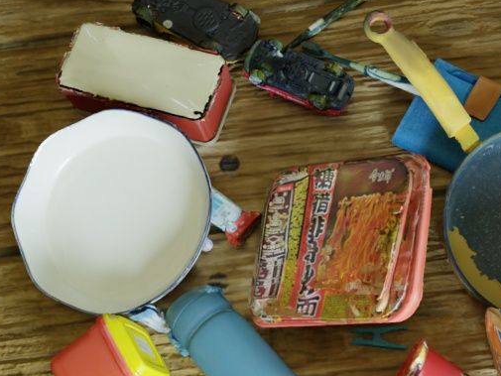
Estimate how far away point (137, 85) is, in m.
0.915
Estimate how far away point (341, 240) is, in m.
0.820
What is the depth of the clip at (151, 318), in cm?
88.0
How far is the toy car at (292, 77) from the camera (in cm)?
96.3
